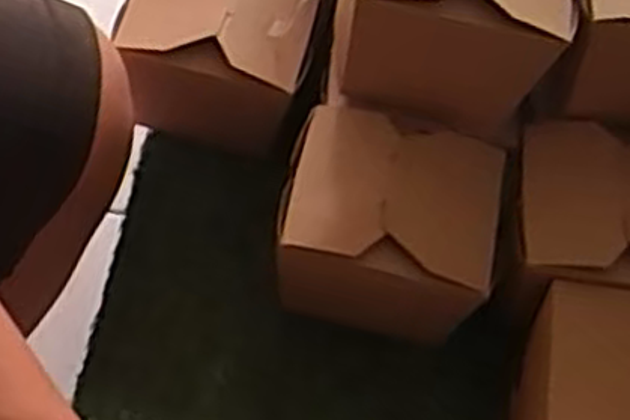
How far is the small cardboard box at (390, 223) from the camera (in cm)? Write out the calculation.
Endpoints: (281, 203), (494, 256)
Real size ≈ 10.8 cm
Size in the image = √((494 − 281)² + (256 − 203)²) = 219 px
Focal length ≈ 1040 px
Depth = focal length × real size / size in the image = 1040 × 10.8 / 219 = 51.3 cm
